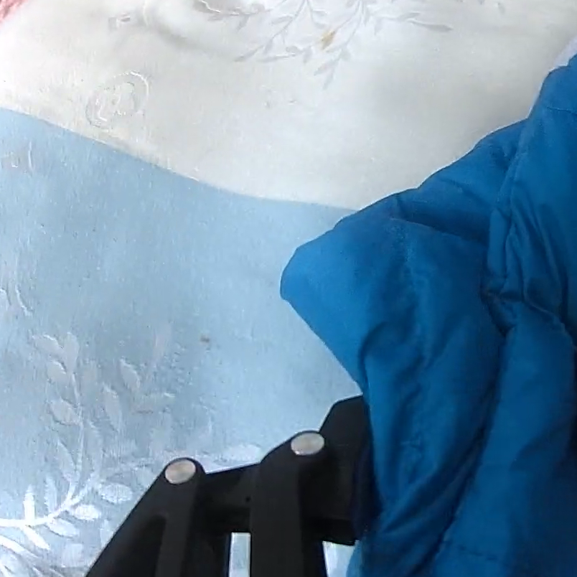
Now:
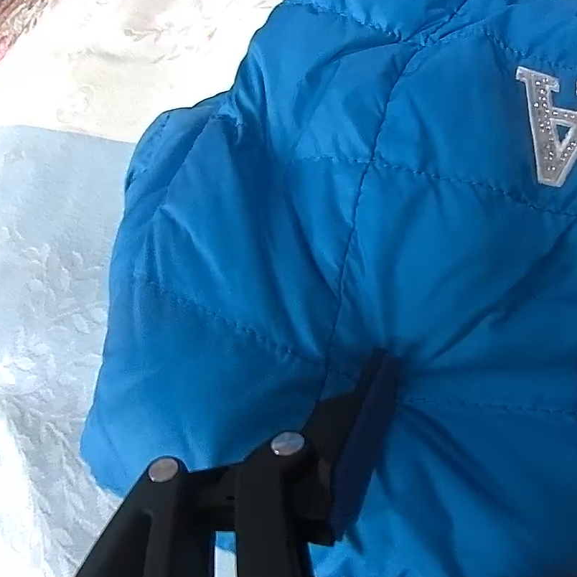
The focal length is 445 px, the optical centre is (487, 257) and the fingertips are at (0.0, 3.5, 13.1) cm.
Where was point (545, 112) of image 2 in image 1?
out of view
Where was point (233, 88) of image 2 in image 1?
[507, 241]
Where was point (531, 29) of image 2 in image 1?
out of view
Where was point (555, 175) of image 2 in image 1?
out of view
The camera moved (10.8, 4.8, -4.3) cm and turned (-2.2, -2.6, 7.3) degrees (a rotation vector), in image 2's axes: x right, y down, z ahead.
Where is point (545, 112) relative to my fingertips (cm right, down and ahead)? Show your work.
In image 1: out of view, so can't triangulate
Depth by eye: about 15.3 cm
Right of the camera: about 2.1 cm
Down from the camera: about -5.2 cm
Offset = (right, down, depth) - fingertips = (2.1, -5.2, 15.3) - (0.0, 3.5, 13.1) = (2.1, -8.7, 2.2) cm
Would the fingertips close on that exact spot? no
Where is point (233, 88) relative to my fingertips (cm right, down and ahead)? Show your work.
In image 1: (507, 241)
Lens distortion: too large to triangulate
Depth by eye: about 14.6 cm
Right of the camera: about -10.0 cm
Down from the camera: about -6.7 cm
Offset = (right, down, depth) - fingertips = (-10.0, -6.7, 14.6) - (0.0, 3.5, 13.1) = (-10.0, -10.2, 1.5) cm
Would the fingertips close on that exact spot? no
